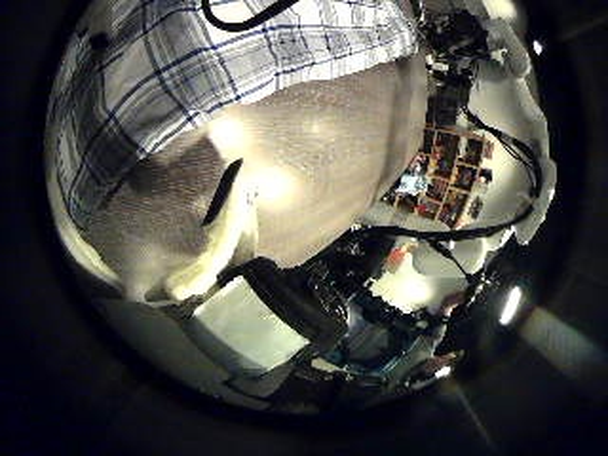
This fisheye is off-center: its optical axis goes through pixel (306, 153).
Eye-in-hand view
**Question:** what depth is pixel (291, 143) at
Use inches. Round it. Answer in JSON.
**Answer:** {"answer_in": 5}

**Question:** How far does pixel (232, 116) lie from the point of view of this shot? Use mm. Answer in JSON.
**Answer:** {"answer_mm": 94}

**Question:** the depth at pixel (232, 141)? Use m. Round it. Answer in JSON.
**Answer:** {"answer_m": 0.10}

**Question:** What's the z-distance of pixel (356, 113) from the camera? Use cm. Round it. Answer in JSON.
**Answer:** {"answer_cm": 19}

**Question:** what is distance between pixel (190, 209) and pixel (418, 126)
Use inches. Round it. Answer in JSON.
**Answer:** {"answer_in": 31}

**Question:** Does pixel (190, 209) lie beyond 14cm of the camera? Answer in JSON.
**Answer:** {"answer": false}

